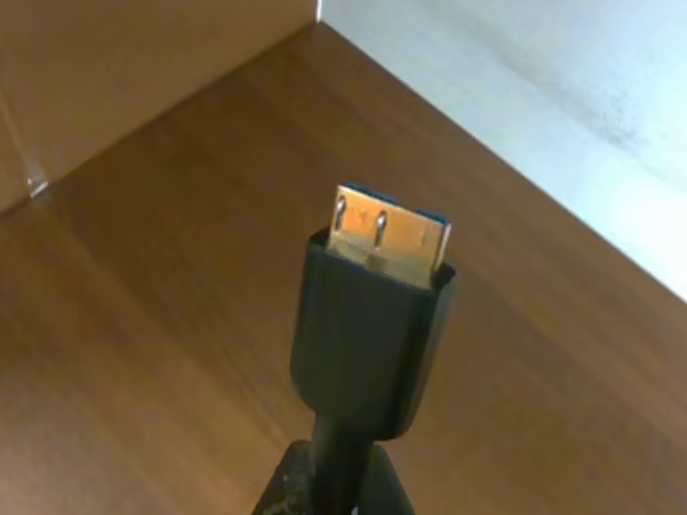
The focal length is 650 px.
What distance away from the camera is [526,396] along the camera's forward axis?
0.633 m

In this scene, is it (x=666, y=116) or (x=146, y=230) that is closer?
(x=666, y=116)

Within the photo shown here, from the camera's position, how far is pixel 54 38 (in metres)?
0.559

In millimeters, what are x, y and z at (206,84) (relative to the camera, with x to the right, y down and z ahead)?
(-162, -205, 767)

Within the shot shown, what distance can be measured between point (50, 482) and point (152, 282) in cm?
19.9

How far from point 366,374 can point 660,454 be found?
2.104 feet

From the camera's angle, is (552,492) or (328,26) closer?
(552,492)

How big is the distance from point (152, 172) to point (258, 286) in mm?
180

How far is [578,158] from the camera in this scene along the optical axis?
0.697 metres

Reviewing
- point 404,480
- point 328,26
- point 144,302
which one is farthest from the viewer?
point 328,26

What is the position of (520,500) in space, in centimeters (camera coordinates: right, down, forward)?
(15.9, 21.8, 58.3)

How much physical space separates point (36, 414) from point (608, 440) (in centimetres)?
52.6

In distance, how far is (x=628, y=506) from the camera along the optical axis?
23.33 inches

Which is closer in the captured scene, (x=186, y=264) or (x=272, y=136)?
(x=186, y=264)

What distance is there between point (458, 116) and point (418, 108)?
51 mm

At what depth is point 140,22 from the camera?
0.620 m

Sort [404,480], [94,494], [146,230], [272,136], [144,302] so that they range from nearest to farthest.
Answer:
[94,494] < [404,480] < [144,302] < [146,230] < [272,136]

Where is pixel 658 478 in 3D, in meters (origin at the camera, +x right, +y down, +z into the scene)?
(0.297, 0.208, 0.609)

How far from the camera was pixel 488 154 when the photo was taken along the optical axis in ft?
2.560

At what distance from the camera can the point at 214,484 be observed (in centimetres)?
55.7

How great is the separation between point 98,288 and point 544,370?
0.446 m

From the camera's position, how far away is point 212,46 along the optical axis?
730mm

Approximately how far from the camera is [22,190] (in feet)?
2.147
